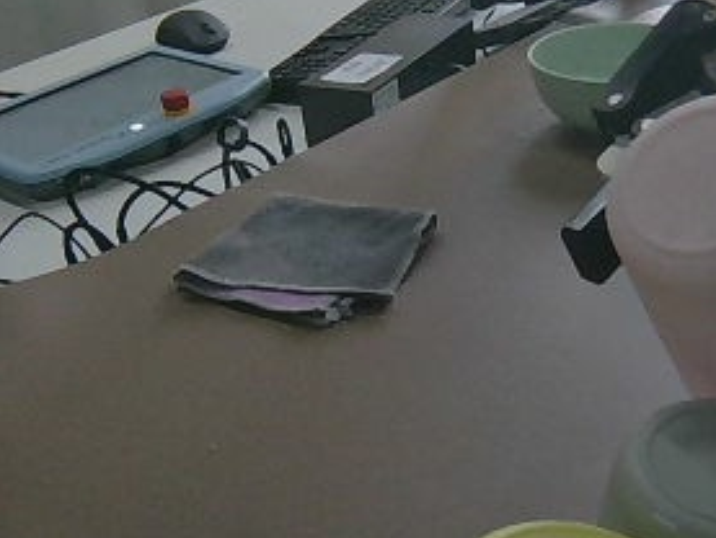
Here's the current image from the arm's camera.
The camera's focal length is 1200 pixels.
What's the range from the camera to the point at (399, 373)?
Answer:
Roughly 609mm.
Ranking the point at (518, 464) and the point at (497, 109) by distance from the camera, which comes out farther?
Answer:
The point at (497, 109) lies farther out.
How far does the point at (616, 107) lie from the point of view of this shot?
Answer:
The camera is 365mm from the point at (616, 107).
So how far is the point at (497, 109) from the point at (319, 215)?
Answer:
Around 194mm.
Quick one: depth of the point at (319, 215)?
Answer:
The camera is 800mm from the point at (319, 215).
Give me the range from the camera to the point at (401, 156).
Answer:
Close to 886mm.
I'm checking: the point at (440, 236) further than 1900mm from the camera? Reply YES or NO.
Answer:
NO
